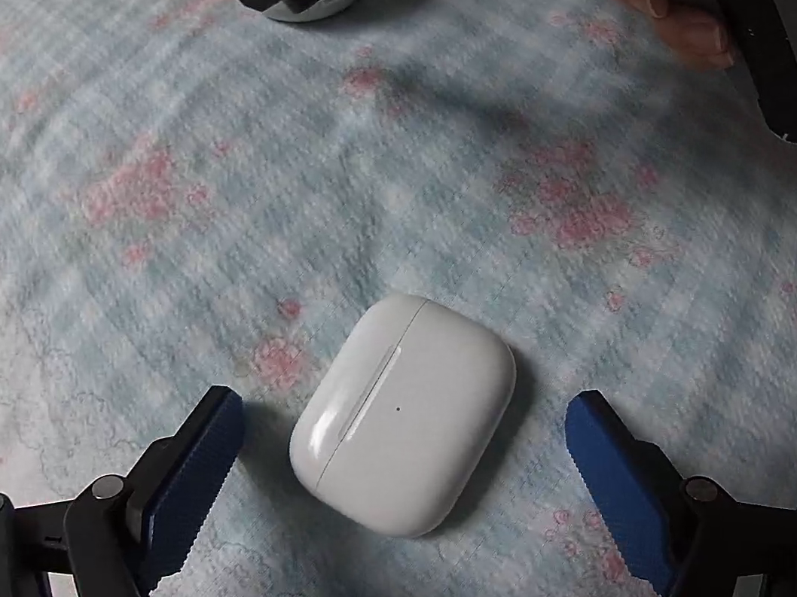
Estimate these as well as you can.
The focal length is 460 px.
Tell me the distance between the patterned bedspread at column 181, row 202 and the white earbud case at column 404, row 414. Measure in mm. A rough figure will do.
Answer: 118 mm
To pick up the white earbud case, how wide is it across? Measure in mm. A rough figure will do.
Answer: 49 mm
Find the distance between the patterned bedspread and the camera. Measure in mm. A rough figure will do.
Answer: 163 mm
